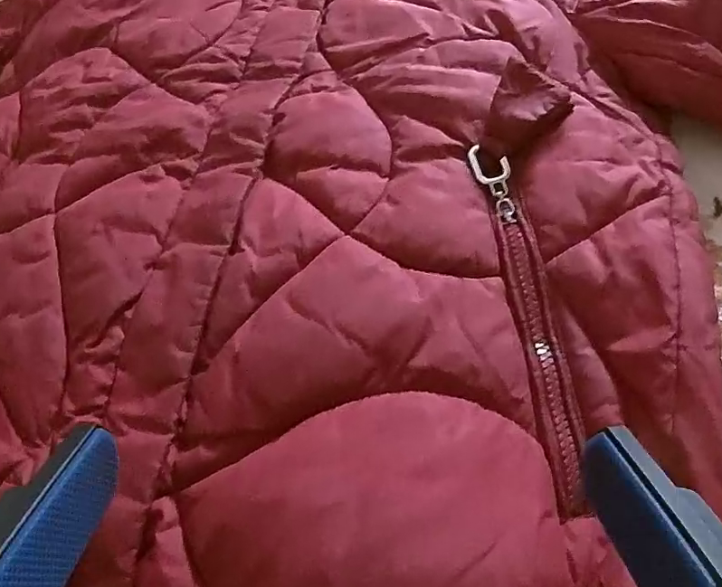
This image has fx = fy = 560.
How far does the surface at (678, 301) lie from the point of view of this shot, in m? 0.19 m
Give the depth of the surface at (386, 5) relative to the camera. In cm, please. 33 cm
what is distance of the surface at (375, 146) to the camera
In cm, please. 27 cm
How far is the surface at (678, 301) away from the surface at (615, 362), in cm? 4 cm
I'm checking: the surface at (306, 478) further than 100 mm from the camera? yep
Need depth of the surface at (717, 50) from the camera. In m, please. 0.26 m
